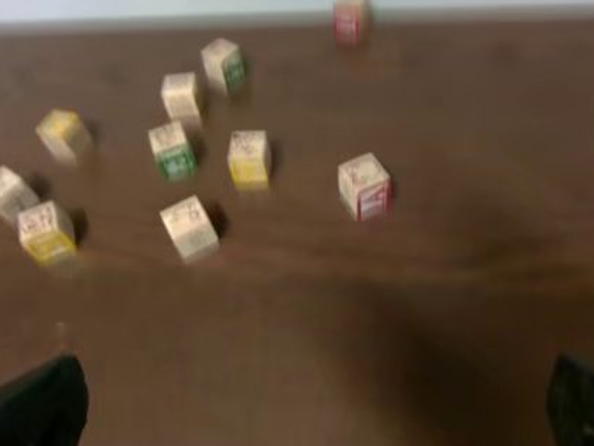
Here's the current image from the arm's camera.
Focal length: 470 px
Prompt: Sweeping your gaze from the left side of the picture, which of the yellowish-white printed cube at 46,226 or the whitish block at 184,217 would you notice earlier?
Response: the yellowish-white printed cube

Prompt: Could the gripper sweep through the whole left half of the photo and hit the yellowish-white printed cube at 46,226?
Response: yes

